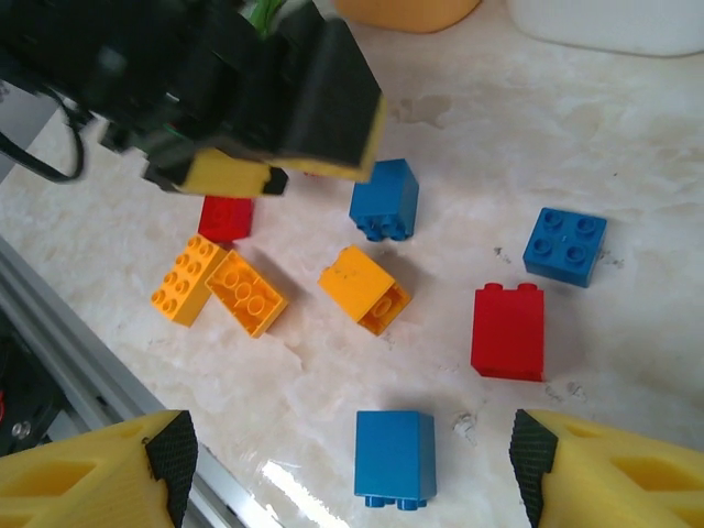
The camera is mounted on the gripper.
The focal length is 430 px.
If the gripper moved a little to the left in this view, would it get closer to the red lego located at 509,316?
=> no
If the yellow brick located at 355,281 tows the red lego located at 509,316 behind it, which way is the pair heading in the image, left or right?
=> left
